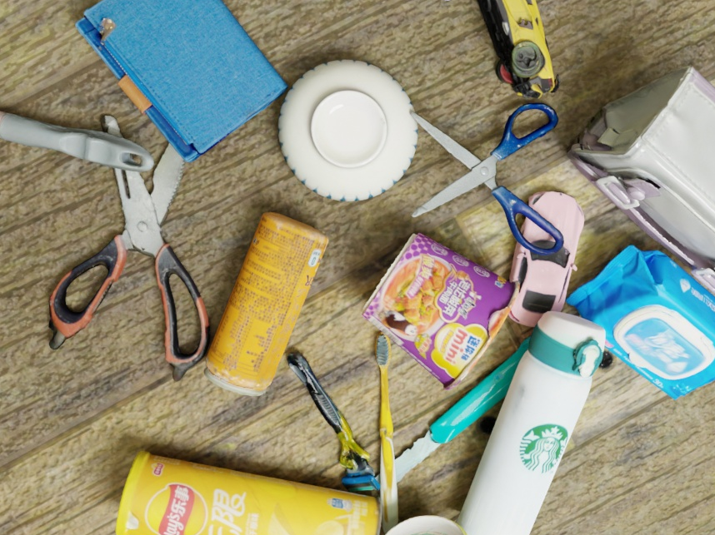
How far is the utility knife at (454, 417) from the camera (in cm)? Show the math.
Edge pixels: (395, 468), (527, 348)
True size across the view ≈ 16.4 cm
Size in pixels = √((527 - 395)² + (468 - 348)²) = 178 px
Focal length ≈ 760 px
Distance = focal length · true size / size in pixels = 760 · 16.4 / 178 = 70.0 cm
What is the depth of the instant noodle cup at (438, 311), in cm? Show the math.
Edge pixels: (386, 271), (491, 342)
True size across the view ≈ 10.5 cm
Size in pixels = √((491 - 386)² + (342 - 271)²) = 127 px
Distance = focal length · true size / size in pixels = 760 · 10.5 / 127 = 62.8 cm
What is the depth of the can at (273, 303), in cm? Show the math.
Edge pixels: (298, 221), (231, 391)
True size across the view ≈ 15.2 cm
Size in pixels = √((298 - 231)² + (391 - 221)²) = 183 px
Distance = focal length · true size / size in pixels = 760 · 15.2 / 183 = 63.1 cm
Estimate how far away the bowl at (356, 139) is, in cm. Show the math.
Edge pixels: (348, 59), (348, 202)
True size across the view ≈ 11.5 cm
Size in pixels = 202 - 59 = 143 px
Distance = focal length · true size / size in pixels = 760 · 11.5 / 143 = 61.1 cm
